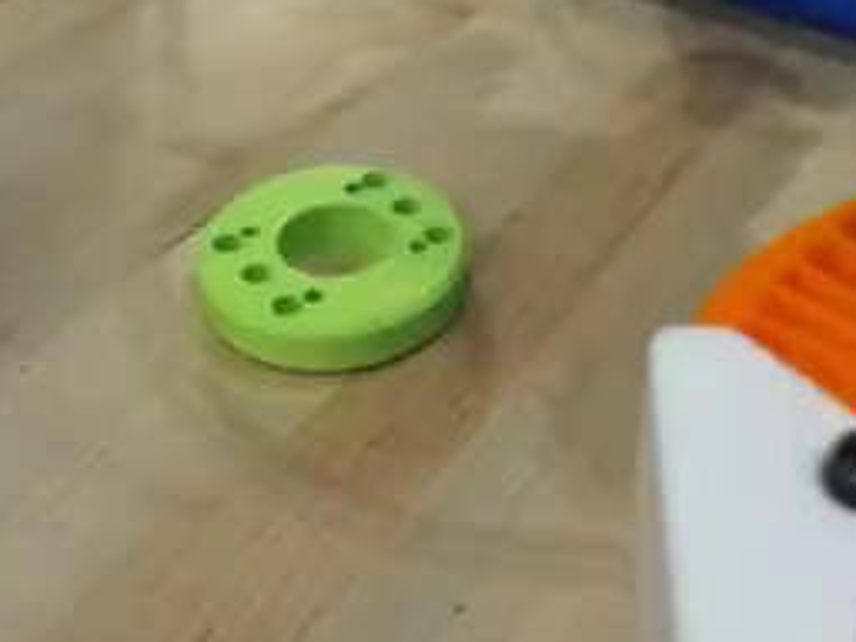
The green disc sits 39.3cm from the camera.
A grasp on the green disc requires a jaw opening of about 8.5cm.
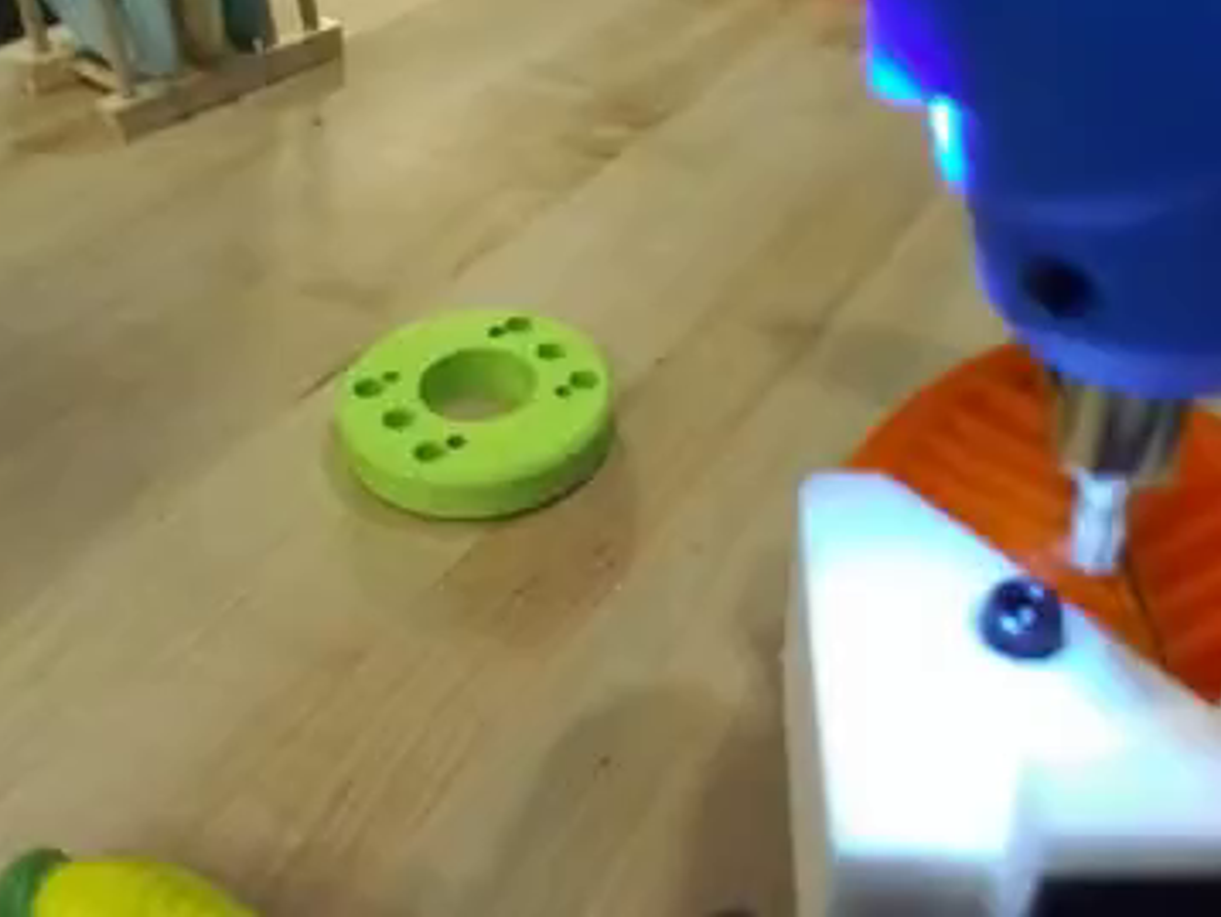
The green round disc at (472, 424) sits 39.3cm from the camera.
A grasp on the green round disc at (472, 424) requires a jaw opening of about 8.5cm.
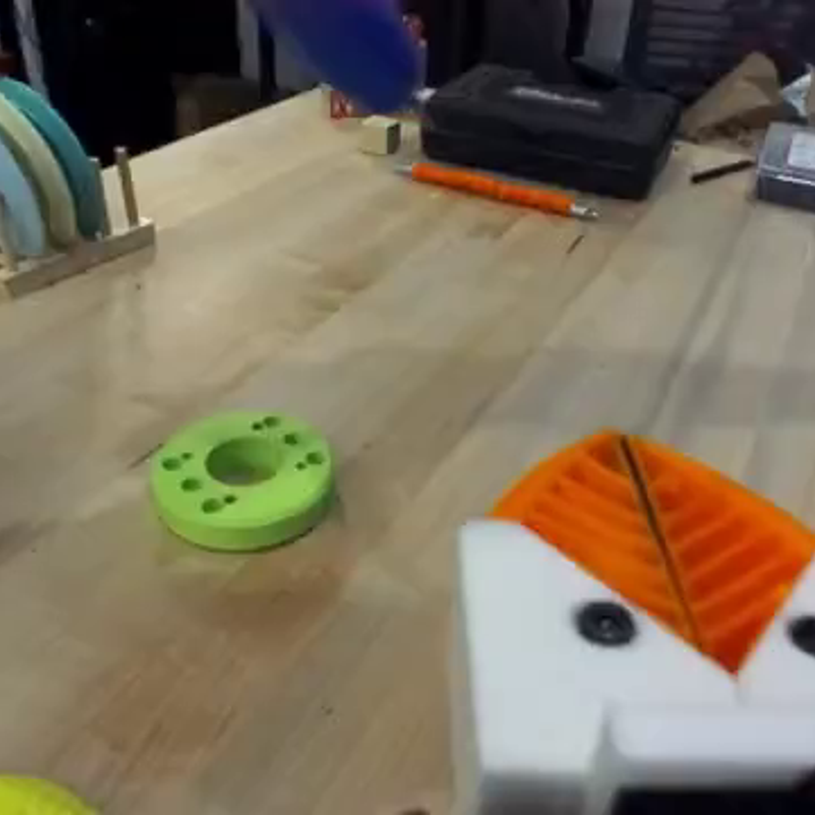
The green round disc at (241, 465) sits 42.7cm from the camera.
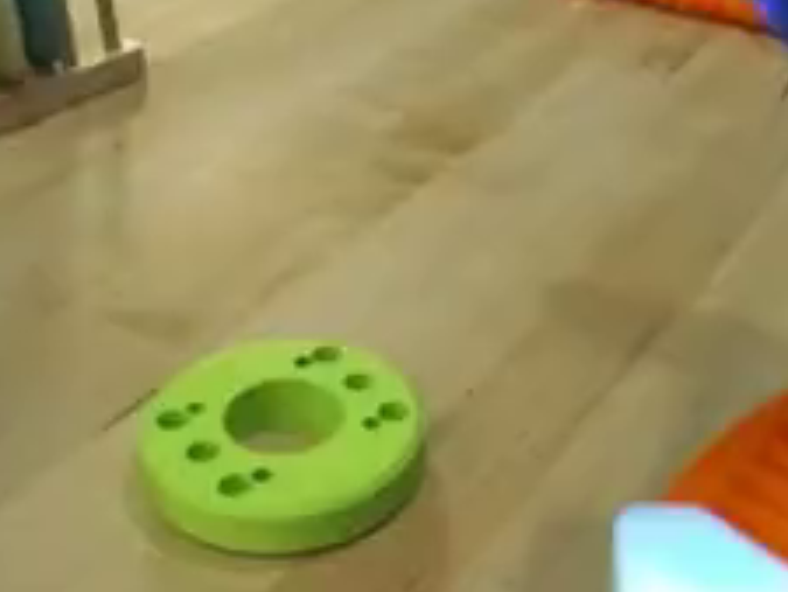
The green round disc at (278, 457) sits 39.3cm from the camera.
